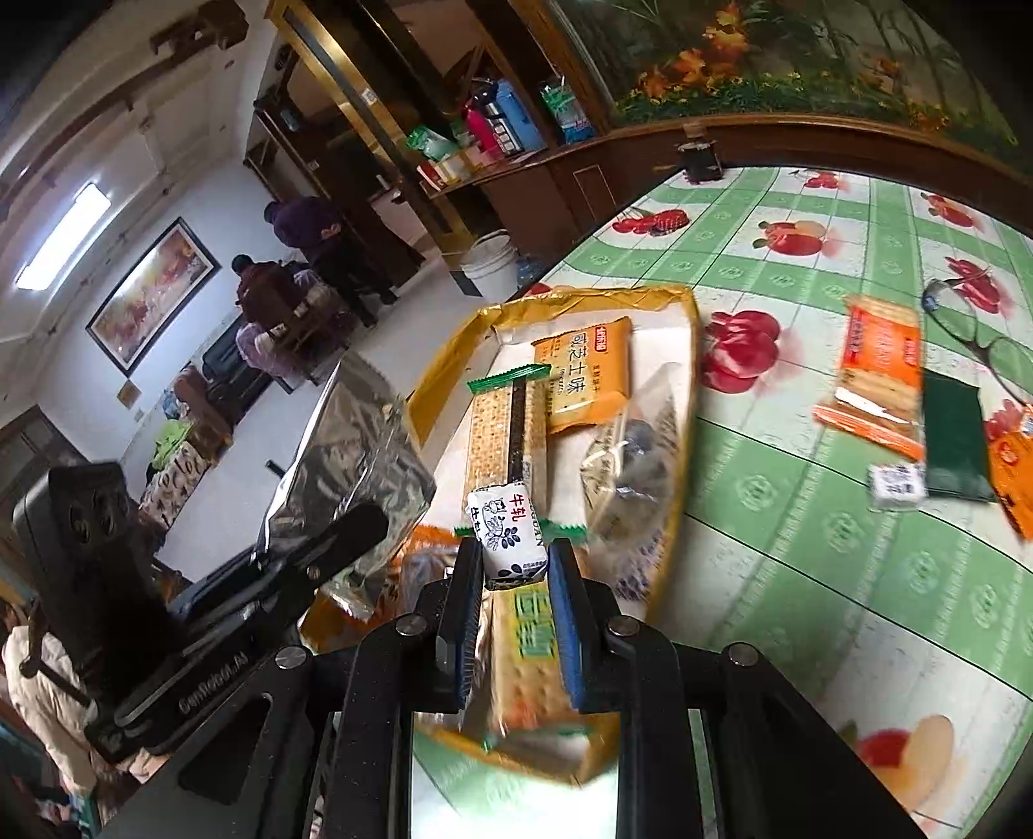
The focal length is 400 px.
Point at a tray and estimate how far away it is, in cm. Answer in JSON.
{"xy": [582, 301], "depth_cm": 29.5}
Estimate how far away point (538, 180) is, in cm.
126.8
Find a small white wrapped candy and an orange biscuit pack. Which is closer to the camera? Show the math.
Small white wrapped candy: at (507, 536), depth ≈ 12.2 cm
Orange biscuit pack: at (582, 375), depth ≈ 26.0 cm
Comparison: 12.2 < 26.0
Answer: small white wrapped candy
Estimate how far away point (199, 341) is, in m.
3.383
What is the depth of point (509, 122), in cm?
129.8
